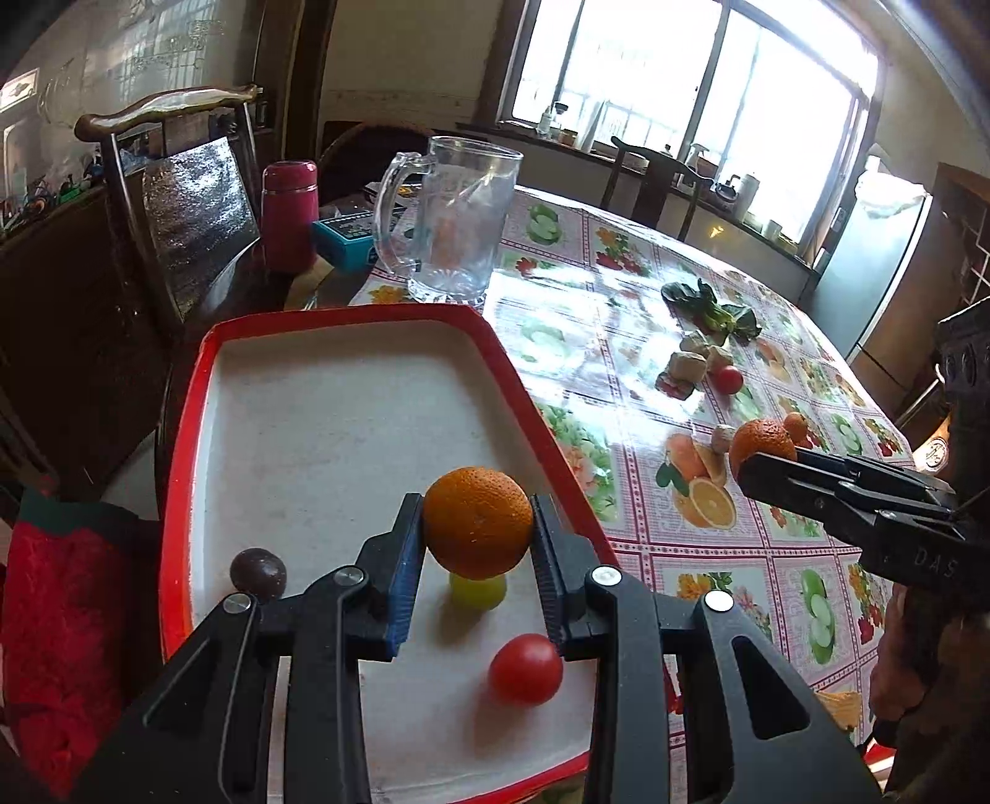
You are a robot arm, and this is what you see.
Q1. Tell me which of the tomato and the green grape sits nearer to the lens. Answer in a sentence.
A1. Of the tomato and the green grape, the lower depth value goes to the tomato.

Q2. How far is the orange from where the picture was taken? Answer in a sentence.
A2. The orange is at a depth of 10.1 cm.

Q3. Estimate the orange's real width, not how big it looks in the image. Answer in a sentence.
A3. To fit around the orange, the fingers should spread 3.1 cm.

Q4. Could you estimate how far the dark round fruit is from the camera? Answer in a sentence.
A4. The distance from the camera to the dark round fruit is 13.4 cm.

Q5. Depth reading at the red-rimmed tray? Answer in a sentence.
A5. From the viewpoint of this photo, the red-rimmed tray is 15.7 cm away.

